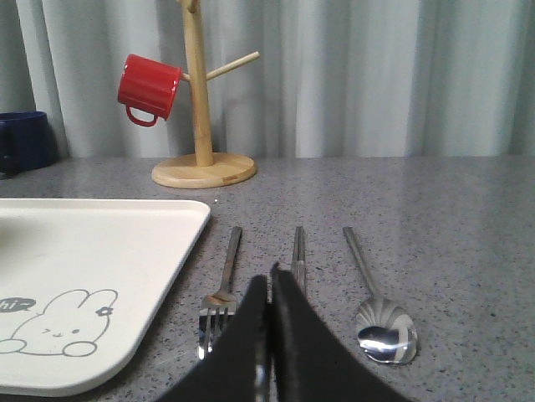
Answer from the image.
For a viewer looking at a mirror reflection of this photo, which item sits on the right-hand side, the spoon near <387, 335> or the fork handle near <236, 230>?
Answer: the fork handle
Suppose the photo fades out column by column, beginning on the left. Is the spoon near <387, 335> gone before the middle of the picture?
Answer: no
